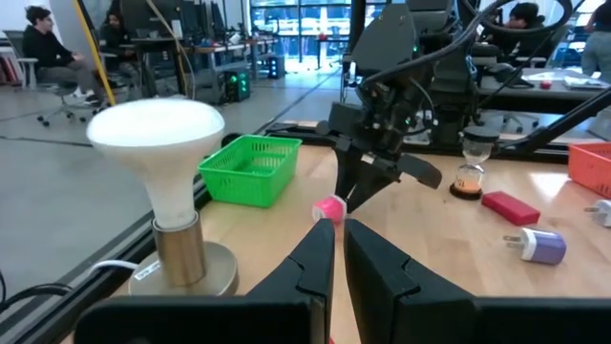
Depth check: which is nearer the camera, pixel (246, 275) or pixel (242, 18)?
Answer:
pixel (246, 275)
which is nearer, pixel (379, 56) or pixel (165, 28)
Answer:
pixel (379, 56)
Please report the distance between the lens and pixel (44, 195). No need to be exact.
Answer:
215 cm
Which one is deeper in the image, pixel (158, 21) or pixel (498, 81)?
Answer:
pixel (158, 21)
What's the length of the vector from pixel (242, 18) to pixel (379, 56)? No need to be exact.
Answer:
447 cm
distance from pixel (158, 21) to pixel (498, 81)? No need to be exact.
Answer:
382 cm
